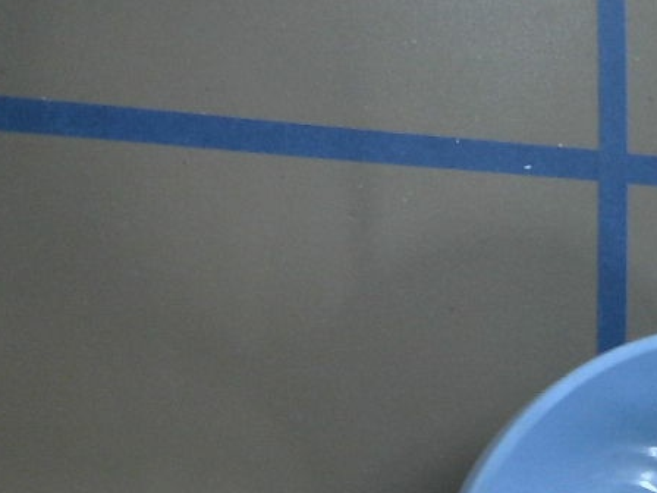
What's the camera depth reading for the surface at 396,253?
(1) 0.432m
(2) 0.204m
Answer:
(2) 0.204m
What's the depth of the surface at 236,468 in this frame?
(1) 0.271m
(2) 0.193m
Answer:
(2) 0.193m
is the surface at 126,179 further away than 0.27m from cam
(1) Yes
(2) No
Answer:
(2) No
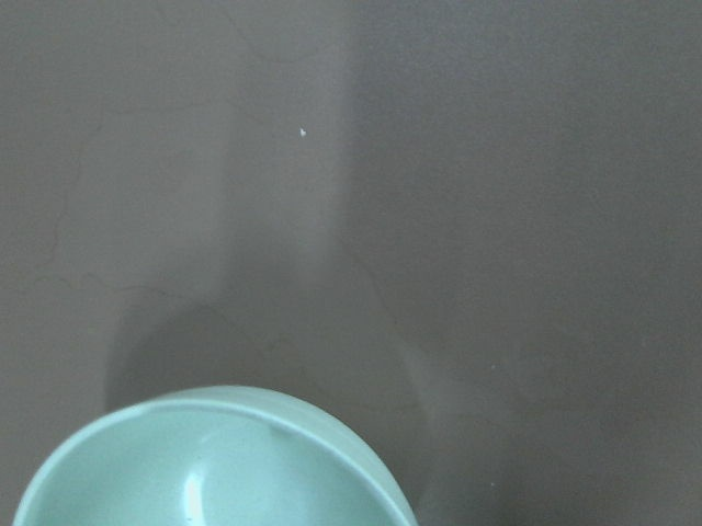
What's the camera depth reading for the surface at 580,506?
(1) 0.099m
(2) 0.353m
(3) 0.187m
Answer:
(3) 0.187m
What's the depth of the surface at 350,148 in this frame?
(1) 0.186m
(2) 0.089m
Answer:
(1) 0.186m
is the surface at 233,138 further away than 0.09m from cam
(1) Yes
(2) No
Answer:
(1) Yes
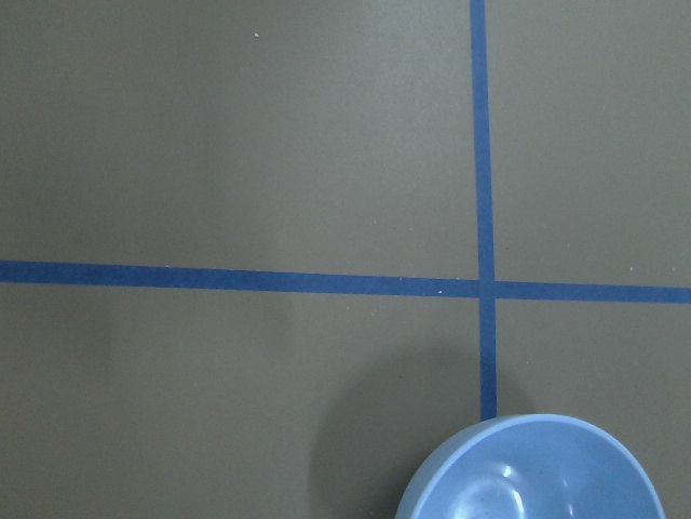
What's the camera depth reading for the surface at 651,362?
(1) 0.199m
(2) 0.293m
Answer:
(2) 0.293m
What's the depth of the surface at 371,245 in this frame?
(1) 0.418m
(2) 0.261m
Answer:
(2) 0.261m
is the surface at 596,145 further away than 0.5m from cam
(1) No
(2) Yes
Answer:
(1) No
